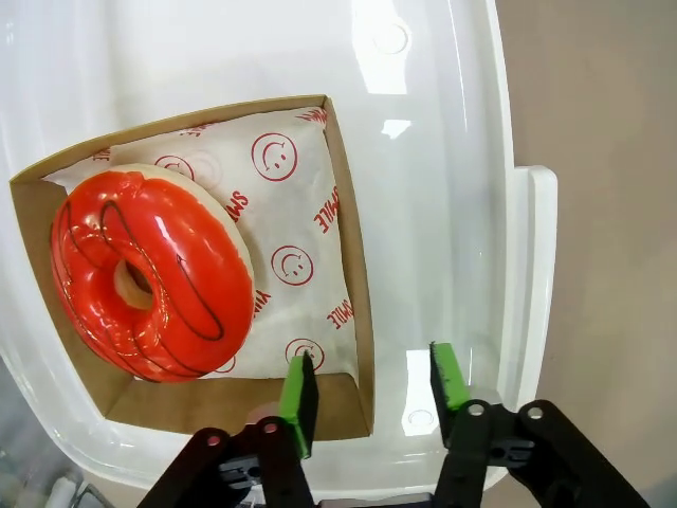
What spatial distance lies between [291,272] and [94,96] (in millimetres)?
118

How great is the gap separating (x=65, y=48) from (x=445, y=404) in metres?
0.213

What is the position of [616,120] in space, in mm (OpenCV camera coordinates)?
(121, -60, 127)

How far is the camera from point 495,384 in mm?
151

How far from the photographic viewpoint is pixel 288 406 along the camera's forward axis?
0.376 feet

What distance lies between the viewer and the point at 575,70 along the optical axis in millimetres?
122

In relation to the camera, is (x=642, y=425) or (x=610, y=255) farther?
(x=642, y=425)

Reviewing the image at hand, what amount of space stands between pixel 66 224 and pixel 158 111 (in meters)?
0.058

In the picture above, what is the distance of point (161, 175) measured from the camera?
122mm

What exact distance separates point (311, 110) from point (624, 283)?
0.169 metres

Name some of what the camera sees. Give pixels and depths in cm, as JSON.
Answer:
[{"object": "cardboard tray", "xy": [345, 243], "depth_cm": 14.0}]

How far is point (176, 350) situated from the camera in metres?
0.133

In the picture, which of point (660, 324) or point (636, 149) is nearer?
point (636, 149)

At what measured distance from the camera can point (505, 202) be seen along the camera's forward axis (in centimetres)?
12.2

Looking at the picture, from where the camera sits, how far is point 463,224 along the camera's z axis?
140 mm

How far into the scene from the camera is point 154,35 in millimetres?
123

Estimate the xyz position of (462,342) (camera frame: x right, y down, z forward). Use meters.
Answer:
(0.055, 0.036, 0.160)
